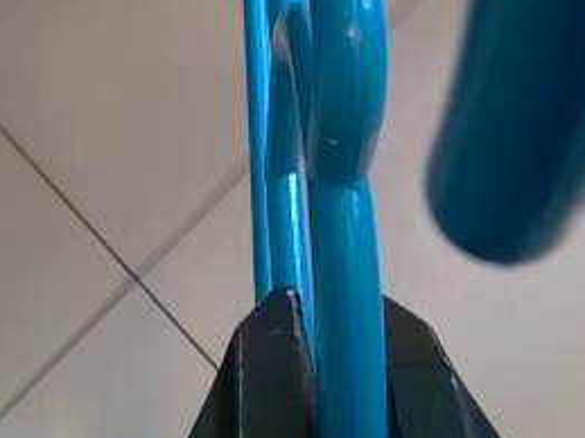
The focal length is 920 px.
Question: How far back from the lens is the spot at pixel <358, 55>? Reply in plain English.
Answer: From the lens, the spot at pixel <358, 55> is about 72mm away.

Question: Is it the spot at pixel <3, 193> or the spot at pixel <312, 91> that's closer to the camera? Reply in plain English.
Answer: Of the spot at pixel <3, 193> and the spot at pixel <312, 91>, nearest the camera position is the spot at pixel <312, 91>.

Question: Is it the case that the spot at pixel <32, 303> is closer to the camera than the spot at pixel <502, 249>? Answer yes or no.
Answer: No

